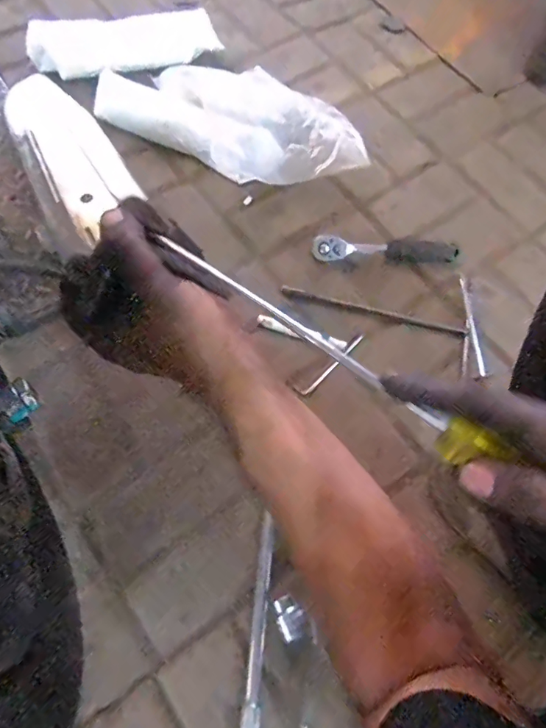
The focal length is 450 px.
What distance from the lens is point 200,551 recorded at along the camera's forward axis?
598 millimetres

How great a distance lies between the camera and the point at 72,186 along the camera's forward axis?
2.313 feet

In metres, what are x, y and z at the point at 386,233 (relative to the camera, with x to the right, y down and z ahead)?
(0.203, -0.233, 0.810)

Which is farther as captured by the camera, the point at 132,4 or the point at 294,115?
the point at 132,4

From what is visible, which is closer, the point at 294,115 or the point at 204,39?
the point at 294,115

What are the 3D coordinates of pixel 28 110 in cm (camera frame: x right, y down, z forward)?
(-43.3, -44.9, 80.5)

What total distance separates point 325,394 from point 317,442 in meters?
0.38

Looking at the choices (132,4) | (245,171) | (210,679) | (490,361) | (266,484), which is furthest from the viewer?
(132,4)

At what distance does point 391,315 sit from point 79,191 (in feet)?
1.72

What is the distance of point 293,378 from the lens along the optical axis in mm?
690

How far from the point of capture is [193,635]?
0.56 metres

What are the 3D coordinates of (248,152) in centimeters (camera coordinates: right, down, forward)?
(-4.2, -35.9, 77.2)

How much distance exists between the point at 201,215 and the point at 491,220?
0.52m

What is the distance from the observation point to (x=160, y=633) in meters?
0.55

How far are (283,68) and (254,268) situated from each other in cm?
50.6

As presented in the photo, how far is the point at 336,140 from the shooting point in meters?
0.80

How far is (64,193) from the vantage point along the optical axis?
2.299ft

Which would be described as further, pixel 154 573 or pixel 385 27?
pixel 385 27

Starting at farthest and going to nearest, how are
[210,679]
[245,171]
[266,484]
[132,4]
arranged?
[132,4]
[245,171]
[210,679]
[266,484]

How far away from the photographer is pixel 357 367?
0.839 ft

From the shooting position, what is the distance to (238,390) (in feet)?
0.91

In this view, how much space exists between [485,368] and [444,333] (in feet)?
0.28

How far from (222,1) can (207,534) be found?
3.709ft
